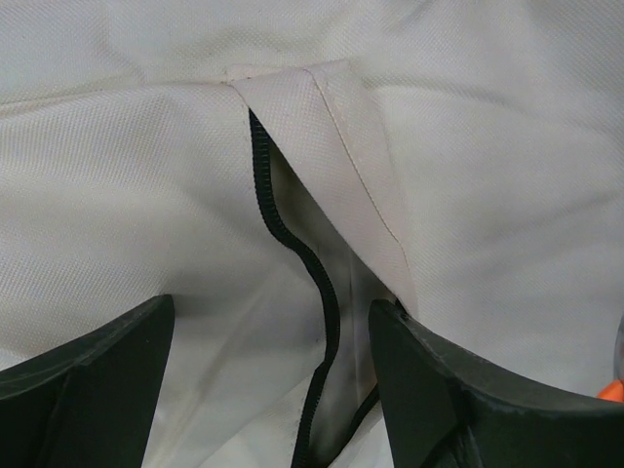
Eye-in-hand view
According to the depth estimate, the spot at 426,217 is 15.7 cm from the camera.
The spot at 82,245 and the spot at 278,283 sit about 6.4 cm from each other.
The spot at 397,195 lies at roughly 14.5 cm from the camera.
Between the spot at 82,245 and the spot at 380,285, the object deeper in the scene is the spot at 380,285.
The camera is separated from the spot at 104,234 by 12.7 cm.
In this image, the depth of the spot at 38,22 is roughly 12.4 cm.
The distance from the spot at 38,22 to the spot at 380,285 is 14.1 cm.
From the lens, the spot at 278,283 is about 14.7 cm away.
